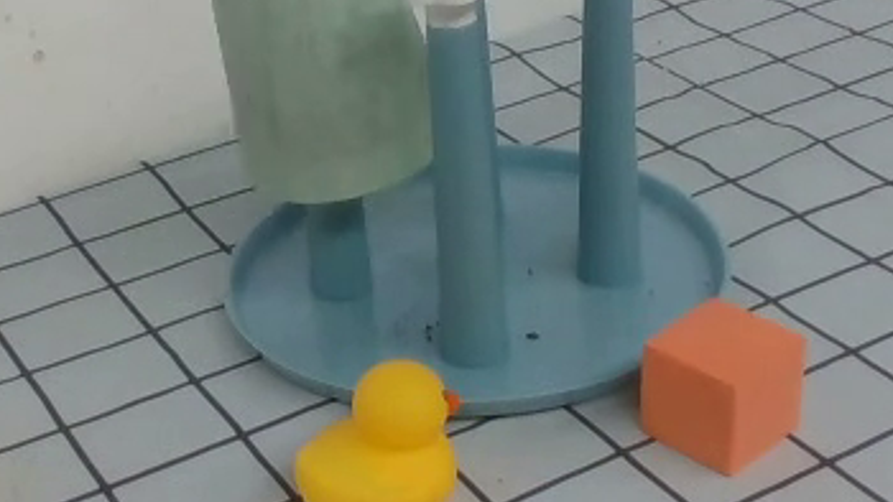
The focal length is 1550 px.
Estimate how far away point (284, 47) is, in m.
0.528
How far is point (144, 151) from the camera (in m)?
0.737
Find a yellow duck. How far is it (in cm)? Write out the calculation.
Position in the image: (376, 470)
Edges: (346, 418), (443, 501)
Size in pixels = sqrt((443 - 346)^2 + (501 - 418)^2) = 128 px
True size ≈ 4.0 cm
Distance from the camera = focal length * true size / size in pixels = 1550 * 4.0 / 128 = 48.4 cm
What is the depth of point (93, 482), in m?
0.522
